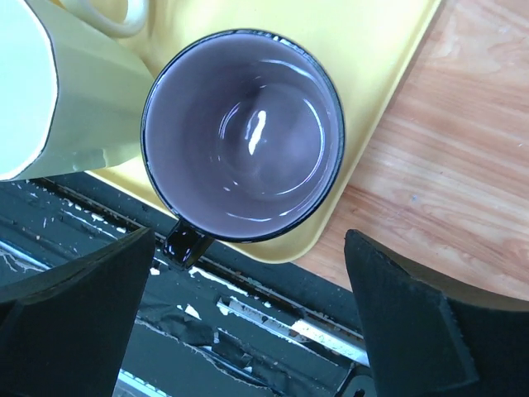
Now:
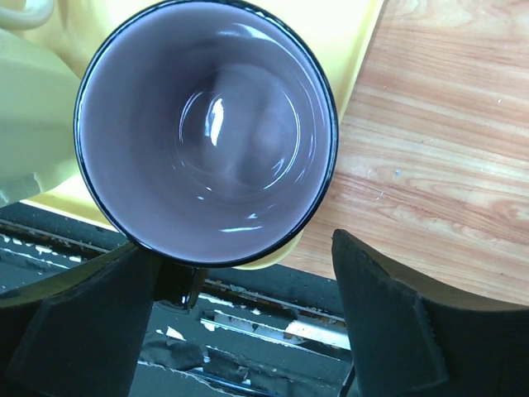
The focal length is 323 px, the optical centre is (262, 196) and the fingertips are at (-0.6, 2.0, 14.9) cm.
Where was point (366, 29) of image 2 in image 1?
[400, 67]
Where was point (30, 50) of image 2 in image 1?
[121, 52]
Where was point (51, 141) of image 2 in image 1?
[125, 126]
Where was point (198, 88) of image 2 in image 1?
[244, 98]
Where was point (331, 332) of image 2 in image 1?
[334, 337]
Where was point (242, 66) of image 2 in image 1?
[283, 86]
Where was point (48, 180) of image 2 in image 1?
[113, 157]
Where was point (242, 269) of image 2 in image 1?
[259, 260]
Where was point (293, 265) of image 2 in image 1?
[307, 267]
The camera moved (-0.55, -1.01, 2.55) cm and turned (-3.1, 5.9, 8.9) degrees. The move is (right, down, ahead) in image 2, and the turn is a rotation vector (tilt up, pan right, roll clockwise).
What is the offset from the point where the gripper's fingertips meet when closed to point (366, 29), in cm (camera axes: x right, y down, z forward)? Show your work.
Same point in image 1: (400, 67)
Lens distortion: small
Corrected for the turn = (400, 67) rotated by (3.1, -5.9, -8.9) degrees = (343, 34)
Parallax in x = 343 - 366 = -23 px
Pixels from centre = 343 - 262 = 81 px
Depth = (focal length * move right - pixels from centre * move ahead) / parallax = (323 * (-0.55) - 81 * 2.55) / (-23) = (-177.65 - 206.55) / (-23) = -384.2 / (-23) = 16.7 cm
Right of the camera = (x - centre x) * depth / focal length = (366 - 262) * 16.7 / 323 = 5.4 cm
Down from the camera = (y - centre y) * depth / focal length = (29 - 196) * 16.7 / 323 = -8.6 cm
From the fingertips = (right, down, depth) - fingertips = (5.4, -8.6, 16.7) - (-0.6, 2.0, 14.9) = (6.0, -10.6, 1.8) cm
Between the fingers? no
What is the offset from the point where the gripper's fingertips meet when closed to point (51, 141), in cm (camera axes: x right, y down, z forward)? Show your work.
Same point in image 1: (125, 126)
Lens distortion: small
Corrected for the turn = (125, 126) rotated by (3.1, -5.9, -8.9) degrees = (71, 130)
Parallax in x = 71 - 51 = 20 px
Pixels from centre = 71 - 262 = -191 px
Depth = (focal length * move right - pixels from centre * move ahead) / parallax = (323 * (-0.55) - (-191) * 2.55) / 20 = (-177.65 - (-487.05)) / 20 = 309.4 / 20 = 15.5 cm
Right of the camera = (x - centre x) * depth / focal length = (51 - 262) * 15.5 / 323 = -10.1 cm
Down from the camera = (y - centre y) * depth / focal length = (141 - 196) * 15.5 / 323 = -2.6 cm
From the fingertips = (right, down, depth) - fingertips = (-10.1, -2.6, 15.5) - (-0.6, 2.0, 14.9) = (-9.5, -4.6, 0.6) cm
Between the fingers? no
